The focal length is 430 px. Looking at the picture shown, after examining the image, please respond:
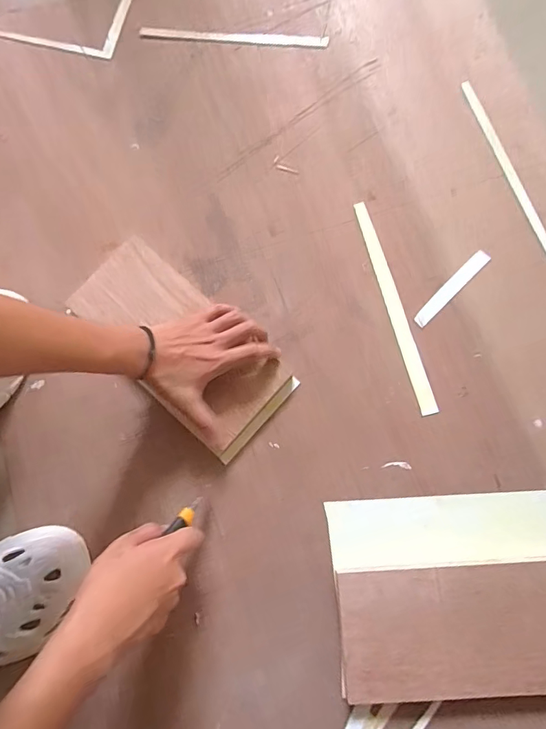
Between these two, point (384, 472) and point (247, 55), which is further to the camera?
point (247, 55)

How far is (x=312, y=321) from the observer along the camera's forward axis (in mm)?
520

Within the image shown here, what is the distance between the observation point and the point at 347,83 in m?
0.572

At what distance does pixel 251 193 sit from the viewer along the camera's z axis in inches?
21.73

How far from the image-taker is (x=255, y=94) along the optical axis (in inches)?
22.34

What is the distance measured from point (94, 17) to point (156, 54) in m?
0.104

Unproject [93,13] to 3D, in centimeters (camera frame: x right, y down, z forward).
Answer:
(-25.1, -49.0, 59.7)

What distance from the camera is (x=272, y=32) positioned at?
23.50 inches

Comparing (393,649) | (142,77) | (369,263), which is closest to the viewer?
(393,649)

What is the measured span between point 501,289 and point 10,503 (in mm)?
627

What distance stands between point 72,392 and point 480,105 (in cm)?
63.1

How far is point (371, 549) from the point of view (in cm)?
45.4

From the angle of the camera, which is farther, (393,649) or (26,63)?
(26,63)

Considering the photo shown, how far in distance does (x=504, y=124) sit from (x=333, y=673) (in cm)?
68.6

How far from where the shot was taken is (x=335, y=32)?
1.926 ft

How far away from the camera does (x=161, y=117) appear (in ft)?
1.885

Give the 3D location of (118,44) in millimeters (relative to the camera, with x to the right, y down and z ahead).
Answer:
(-215, -445, 596)

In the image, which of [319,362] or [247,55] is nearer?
[319,362]

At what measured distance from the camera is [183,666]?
1.466 ft

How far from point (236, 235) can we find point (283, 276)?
0.079 m

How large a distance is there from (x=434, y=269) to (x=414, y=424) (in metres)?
0.191

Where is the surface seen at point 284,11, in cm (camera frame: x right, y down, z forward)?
(1.6, -49.5, 59.9)

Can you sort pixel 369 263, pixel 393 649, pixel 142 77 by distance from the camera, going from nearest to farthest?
pixel 393 649
pixel 369 263
pixel 142 77
